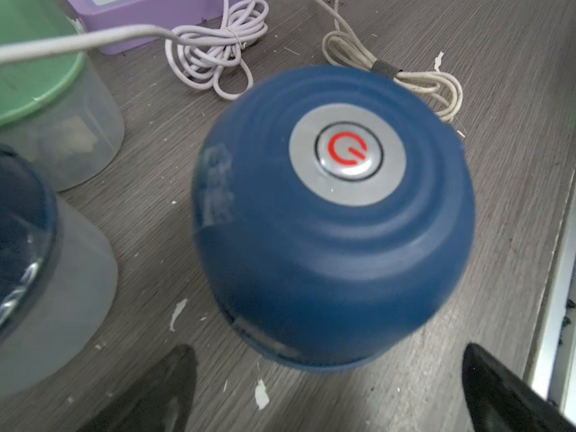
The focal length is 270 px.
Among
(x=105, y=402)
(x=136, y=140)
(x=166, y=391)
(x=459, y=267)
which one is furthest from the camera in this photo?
(x=136, y=140)

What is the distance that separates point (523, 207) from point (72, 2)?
373mm

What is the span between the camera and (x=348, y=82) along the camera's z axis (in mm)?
80

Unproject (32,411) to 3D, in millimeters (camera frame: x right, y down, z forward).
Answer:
(-112, 81, 142)

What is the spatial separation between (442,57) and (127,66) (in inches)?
11.72

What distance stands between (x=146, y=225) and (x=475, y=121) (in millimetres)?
275

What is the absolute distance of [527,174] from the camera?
0.206 metres

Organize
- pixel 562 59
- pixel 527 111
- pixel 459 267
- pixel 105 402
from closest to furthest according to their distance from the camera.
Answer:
pixel 459 267 → pixel 105 402 → pixel 527 111 → pixel 562 59

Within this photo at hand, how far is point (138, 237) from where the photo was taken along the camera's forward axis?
0.177 meters

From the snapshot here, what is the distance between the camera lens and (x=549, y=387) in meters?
0.144

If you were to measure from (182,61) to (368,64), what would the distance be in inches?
6.16

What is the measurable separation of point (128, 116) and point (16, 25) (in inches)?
3.51

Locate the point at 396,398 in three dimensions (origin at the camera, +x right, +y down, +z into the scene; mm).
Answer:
(57, 90, 141)

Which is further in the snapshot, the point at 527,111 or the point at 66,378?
the point at 527,111

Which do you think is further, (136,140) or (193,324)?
(136,140)

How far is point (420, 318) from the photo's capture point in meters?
0.063

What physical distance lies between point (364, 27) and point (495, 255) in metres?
0.250

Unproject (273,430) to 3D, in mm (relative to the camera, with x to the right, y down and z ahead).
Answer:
(-6, 96, 137)

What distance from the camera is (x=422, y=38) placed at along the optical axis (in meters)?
0.279

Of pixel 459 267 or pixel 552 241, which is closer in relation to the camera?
pixel 459 267

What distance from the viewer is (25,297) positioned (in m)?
0.099

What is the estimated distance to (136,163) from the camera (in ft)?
0.655

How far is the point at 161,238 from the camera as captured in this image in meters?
0.177
